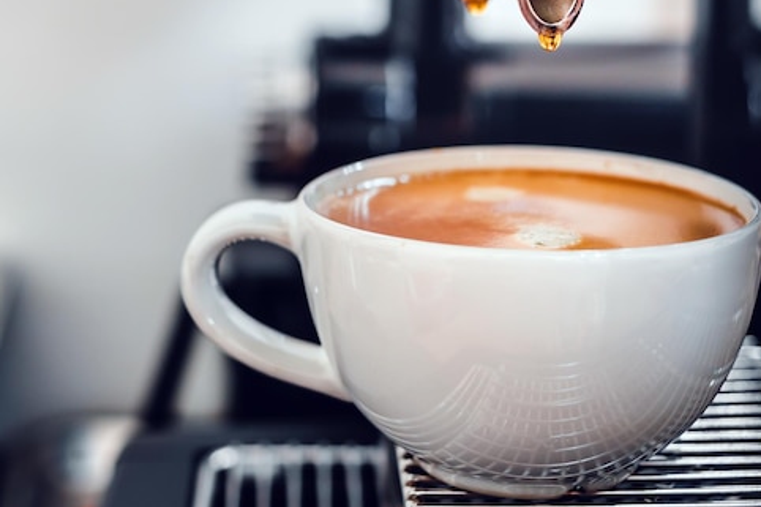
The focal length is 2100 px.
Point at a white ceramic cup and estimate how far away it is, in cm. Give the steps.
Pixel: (499, 326)
Edge pixels: (187, 297), (736, 349)
Apparent span = sqrt((736 - 187)**2 + (349 - 297)**2) = 551 px
Actual span ~ 10.3 cm
Depth = focal length * actual span / apparent span = 2100 * 10.3 / 551 = 39.3 cm
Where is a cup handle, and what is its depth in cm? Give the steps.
Pixel: (234, 316)
Edge pixels: (210, 217), (338, 398)
Apparent span = sqrt((338 - 210)**2 + (398 - 217)**2) = 222 px
Actual span ~ 4.5 cm
Depth = focal length * actual span / apparent span = 2100 * 4.5 / 222 = 42.6 cm
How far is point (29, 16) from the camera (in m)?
0.526
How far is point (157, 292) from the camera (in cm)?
54.2
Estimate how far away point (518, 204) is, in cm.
44.3
